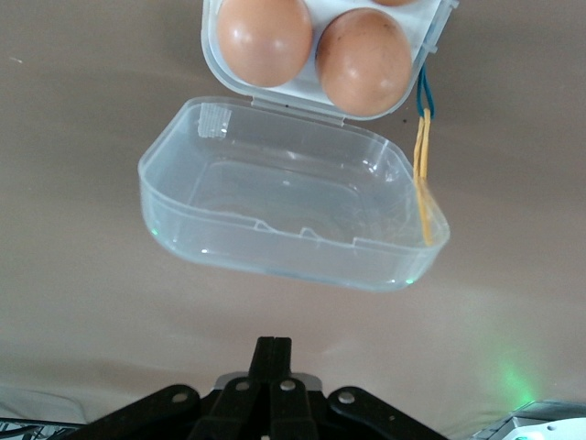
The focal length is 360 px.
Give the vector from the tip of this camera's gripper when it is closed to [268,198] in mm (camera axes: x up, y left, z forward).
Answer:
(74, 2, 3)

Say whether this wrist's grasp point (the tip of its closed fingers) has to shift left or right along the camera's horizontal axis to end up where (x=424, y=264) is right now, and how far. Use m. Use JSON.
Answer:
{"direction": "right", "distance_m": 0.051}

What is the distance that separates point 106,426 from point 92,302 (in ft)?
0.958

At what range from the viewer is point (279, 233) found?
0.100m

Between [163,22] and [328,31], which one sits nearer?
[328,31]

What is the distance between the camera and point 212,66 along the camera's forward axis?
0.528 ft

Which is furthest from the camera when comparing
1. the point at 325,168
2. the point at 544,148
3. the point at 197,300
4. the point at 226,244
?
the point at 197,300

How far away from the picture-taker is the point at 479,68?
19.8 centimetres

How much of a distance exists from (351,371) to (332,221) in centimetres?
33.3

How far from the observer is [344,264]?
107 millimetres

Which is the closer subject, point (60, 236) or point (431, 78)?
point (431, 78)

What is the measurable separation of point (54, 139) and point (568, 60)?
31.3 cm

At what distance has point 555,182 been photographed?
0.250 metres

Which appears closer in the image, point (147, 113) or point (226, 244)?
point (226, 244)

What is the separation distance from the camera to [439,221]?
124mm

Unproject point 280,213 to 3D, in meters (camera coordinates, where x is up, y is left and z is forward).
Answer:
(0.005, 0.007, 0.164)

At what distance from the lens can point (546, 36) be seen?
0.187 meters

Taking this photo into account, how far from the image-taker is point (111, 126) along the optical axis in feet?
0.733

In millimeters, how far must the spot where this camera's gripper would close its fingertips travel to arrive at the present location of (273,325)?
212

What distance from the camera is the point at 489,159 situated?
0.237 meters

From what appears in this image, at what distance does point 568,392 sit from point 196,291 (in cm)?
51.3

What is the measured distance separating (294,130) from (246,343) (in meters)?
0.285

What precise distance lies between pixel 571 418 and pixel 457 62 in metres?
0.610

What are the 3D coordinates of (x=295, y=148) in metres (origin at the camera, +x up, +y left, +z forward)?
(0.039, 0.000, 0.184)

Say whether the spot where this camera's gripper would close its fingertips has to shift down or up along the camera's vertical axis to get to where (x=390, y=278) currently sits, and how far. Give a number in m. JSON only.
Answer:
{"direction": "up", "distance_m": 0.045}

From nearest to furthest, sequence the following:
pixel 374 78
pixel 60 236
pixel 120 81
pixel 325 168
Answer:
pixel 374 78
pixel 325 168
pixel 120 81
pixel 60 236

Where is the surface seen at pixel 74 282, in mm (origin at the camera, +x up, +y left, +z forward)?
(-54, 205, 326)
